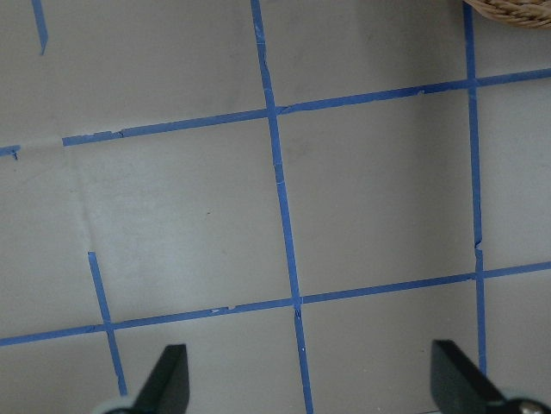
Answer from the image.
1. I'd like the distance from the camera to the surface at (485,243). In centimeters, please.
50.4 centimeters
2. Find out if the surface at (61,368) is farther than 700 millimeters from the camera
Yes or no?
No
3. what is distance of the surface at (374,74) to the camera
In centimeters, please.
46.2 centimeters
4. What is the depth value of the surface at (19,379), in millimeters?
530 millimeters
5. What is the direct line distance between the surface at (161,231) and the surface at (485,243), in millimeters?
405 millimeters
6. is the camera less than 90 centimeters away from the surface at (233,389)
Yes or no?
Yes
